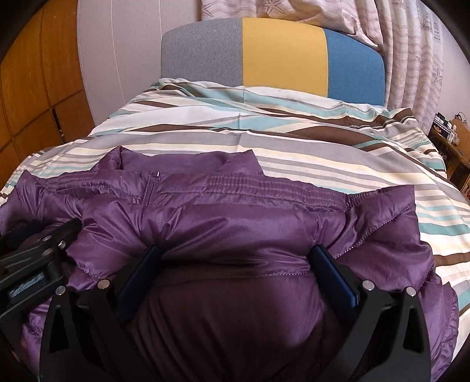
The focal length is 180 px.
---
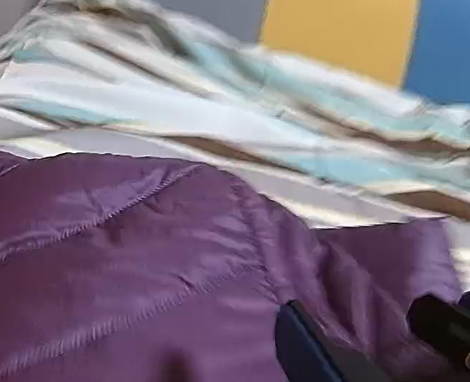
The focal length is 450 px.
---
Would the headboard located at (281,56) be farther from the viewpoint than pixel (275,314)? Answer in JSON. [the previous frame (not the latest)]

{"value": true}

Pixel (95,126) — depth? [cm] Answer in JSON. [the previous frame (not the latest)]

{"value_cm": 117.9}

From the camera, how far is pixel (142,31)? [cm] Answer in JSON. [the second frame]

{"value_cm": 76.9}

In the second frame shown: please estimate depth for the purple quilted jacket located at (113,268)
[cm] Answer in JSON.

{"value_cm": 18.9}

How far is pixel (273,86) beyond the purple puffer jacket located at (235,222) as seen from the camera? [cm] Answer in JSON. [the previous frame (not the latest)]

{"value_cm": 55.2}

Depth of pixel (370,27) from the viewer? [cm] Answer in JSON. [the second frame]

{"value_cm": 96.0}

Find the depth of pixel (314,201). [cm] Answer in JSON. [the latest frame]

{"value_cm": 46.4}

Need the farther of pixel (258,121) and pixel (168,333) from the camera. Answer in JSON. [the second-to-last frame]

{"value": "pixel (258,121)"}

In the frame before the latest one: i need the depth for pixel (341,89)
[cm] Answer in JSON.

{"value_cm": 61.3}

